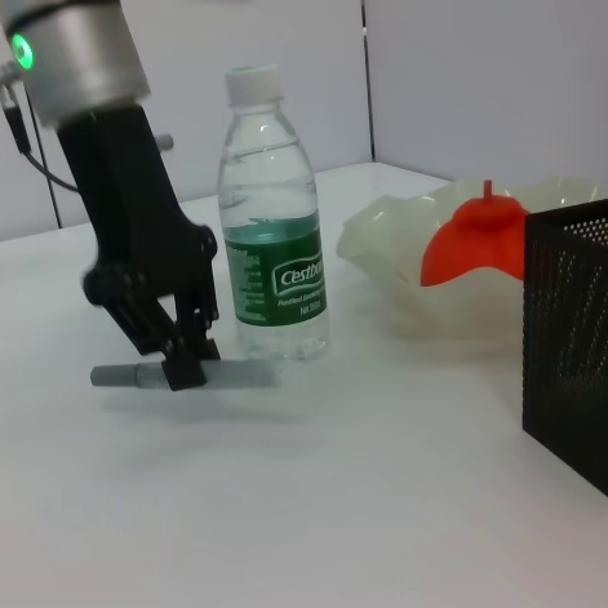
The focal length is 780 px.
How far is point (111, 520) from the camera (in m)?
0.363
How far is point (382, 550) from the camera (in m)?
0.321
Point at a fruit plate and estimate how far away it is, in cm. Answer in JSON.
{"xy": [385, 239], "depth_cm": 57.5}
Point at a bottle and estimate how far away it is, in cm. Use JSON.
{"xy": [270, 218], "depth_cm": 45.4}
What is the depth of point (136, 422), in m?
0.447
